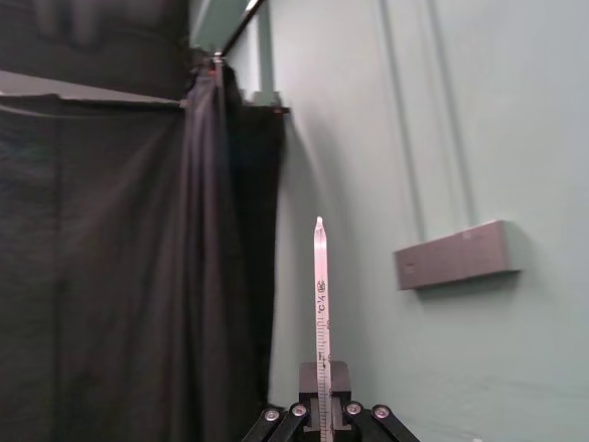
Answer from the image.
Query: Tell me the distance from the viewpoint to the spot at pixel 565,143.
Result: 60.8 centimeters.
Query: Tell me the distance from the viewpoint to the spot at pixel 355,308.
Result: 104.1 centimeters.
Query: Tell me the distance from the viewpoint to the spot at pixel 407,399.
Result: 85.9 centimeters.
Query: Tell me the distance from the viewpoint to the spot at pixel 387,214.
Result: 95.8 centimeters.
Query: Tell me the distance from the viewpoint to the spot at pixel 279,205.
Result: 143.7 centimeters.
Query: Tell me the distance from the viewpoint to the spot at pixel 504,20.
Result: 71.4 centimeters.
